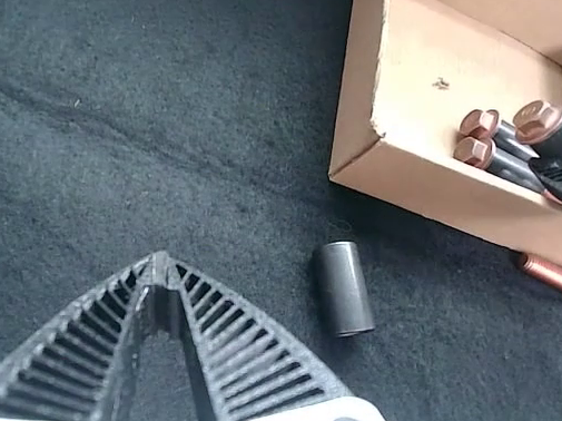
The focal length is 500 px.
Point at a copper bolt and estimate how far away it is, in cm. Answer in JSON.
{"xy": [538, 119], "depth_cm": 19.4}
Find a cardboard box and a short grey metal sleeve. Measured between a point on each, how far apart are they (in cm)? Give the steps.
Cardboard box: at (463, 25), depth ≈ 28.3 cm
Short grey metal sleeve: at (345, 307), depth ≈ 18.1 cm
Gap in the image plane ≈ 16.5 cm
Depth gap = 28.3 - 18.1 = 10.2 cm
Straight-line distance = √(gap in the image plane² + depth gap²) = √(16.5² + 10.2²) = 19.4 cm
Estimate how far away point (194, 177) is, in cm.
19.3
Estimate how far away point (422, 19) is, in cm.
27.4
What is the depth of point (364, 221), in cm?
21.2
